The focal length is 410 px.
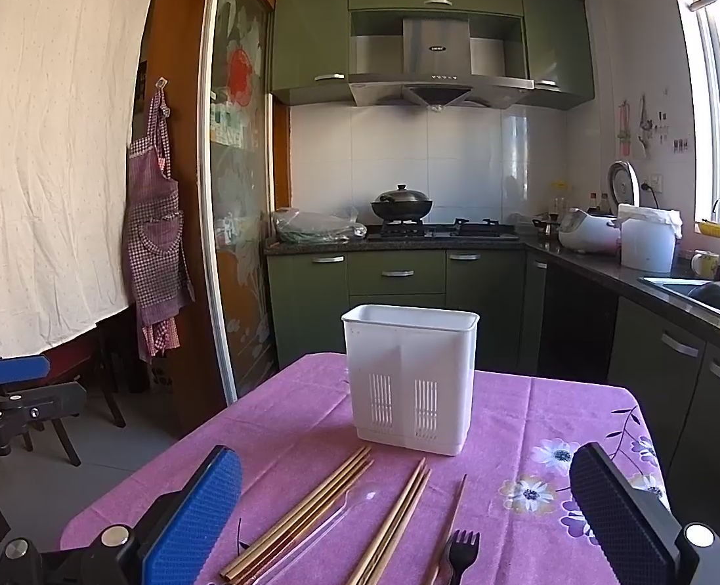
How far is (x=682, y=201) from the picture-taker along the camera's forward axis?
124.7 centimetres

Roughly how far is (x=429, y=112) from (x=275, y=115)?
0.896 meters

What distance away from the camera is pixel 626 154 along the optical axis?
5.357 ft

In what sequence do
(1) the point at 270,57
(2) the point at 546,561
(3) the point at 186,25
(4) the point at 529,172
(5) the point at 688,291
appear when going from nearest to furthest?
1. (2) the point at 546,561
2. (5) the point at 688,291
3. (3) the point at 186,25
4. (1) the point at 270,57
5. (4) the point at 529,172

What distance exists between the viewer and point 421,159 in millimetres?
2305

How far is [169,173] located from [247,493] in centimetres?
131.6

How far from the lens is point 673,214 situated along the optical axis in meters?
1.039

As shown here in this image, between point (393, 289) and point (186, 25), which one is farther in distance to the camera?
point (393, 289)

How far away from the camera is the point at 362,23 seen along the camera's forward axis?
1952 millimetres

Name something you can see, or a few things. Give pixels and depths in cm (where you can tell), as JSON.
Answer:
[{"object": "clear plastic spoon", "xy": [316, 536]}, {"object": "white slotted utensil holder", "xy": [409, 379], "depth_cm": 42.0}, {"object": "wok", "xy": [400, 203], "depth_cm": 198.6}, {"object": "glass sliding door", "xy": [237, 169]}, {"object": "single chopstick", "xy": [431, 570], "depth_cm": 26.7}]

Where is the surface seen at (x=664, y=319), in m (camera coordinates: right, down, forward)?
(0.702, 0.042, 0.745)

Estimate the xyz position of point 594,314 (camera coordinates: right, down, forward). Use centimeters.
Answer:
(74.4, 5.5, 113.3)

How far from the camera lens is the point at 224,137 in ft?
4.997

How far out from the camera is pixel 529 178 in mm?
2266

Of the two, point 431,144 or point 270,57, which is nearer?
point 270,57

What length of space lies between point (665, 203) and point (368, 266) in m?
1.416

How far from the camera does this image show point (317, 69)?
188.6 cm

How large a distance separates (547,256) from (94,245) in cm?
170.5
